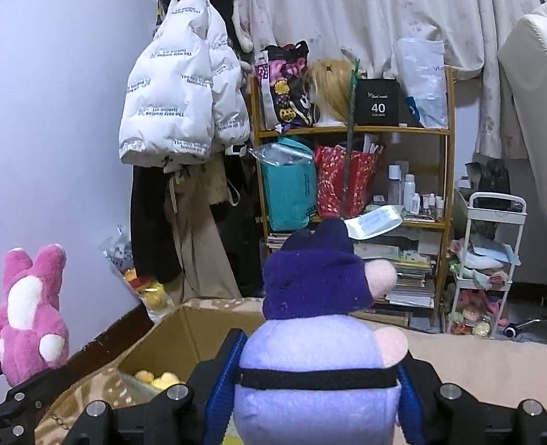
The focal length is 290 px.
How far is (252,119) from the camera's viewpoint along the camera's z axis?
1.010 m

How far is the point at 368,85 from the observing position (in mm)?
861

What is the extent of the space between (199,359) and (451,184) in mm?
867

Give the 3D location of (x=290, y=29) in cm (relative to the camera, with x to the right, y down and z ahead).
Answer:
(4.1, -82.4, 104.6)

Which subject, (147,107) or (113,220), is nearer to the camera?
(147,107)

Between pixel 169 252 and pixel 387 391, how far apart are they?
108.8 cm

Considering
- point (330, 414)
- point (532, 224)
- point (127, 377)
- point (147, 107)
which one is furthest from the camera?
point (532, 224)

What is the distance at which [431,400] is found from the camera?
59 millimetres

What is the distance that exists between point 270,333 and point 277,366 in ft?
0.046

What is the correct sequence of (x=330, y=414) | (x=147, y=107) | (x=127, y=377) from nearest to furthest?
(x=330, y=414) → (x=127, y=377) → (x=147, y=107)

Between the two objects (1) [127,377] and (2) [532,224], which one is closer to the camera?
(1) [127,377]

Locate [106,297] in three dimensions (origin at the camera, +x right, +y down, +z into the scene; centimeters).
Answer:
(-74.3, 29.5, 110.4)

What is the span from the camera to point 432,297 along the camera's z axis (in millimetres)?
967

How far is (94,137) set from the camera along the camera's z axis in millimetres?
1024

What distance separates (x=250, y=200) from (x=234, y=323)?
2.955 feet

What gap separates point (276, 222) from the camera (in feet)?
3.527

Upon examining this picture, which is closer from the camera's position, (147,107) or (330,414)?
(330,414)

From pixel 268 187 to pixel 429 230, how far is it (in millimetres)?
600

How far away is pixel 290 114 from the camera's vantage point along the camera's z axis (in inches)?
39.08

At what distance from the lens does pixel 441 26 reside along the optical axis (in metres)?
0.758

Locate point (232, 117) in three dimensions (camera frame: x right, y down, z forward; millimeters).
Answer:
(-141, -351, 930)

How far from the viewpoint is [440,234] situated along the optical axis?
3.068 feet
